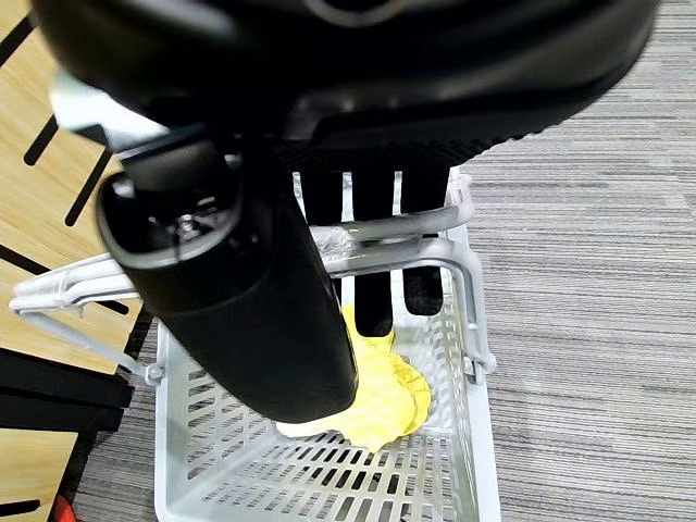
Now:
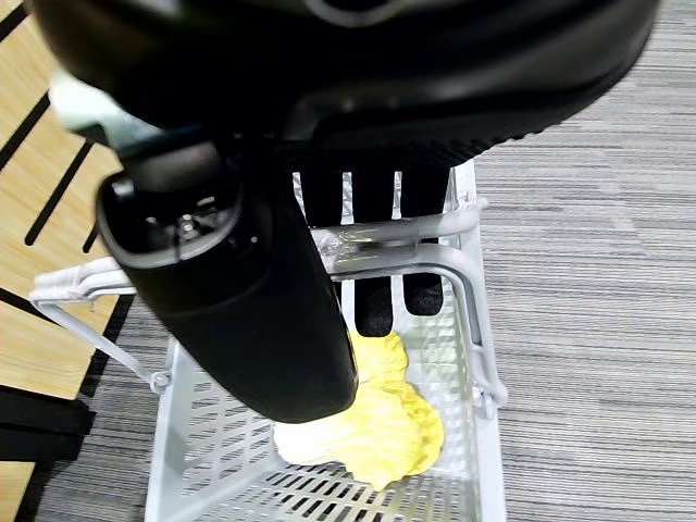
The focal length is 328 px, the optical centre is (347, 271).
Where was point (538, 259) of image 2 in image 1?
[580, 238]
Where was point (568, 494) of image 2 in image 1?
[604, 481]
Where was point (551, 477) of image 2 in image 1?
[587, 464]
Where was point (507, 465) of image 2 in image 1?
[540, 450]
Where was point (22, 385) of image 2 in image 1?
[65, 359]
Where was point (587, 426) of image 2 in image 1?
[627, 413]
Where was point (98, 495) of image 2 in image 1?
[137, 464]
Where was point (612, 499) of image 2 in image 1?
[652, 488]
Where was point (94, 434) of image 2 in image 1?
[133, 407]
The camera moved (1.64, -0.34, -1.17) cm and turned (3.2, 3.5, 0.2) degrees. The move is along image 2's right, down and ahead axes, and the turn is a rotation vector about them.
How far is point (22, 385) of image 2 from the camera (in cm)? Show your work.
In image 1: (65, 359)
Lens distortion: small
With the camera's turn undone = (65, 359) rotated by (-3.2, -3.5, -0.2) degrees = (23, 386)
Parallax in x = 23 - 22 = 1 px, too small to triangulate
Estimated depth ≈ 48.0 cm
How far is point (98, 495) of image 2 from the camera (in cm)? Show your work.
In image 1: (137, 464)
Lens distortion: small
With the camera's turn undone = (137, 464) rotated by (-3.2, -3.5, -0.2) degrees = (100, 500)
Parallax in y = 500 - 495 = 5 px, too small to triangulate
Estimated depth ≈ 54.7 cm
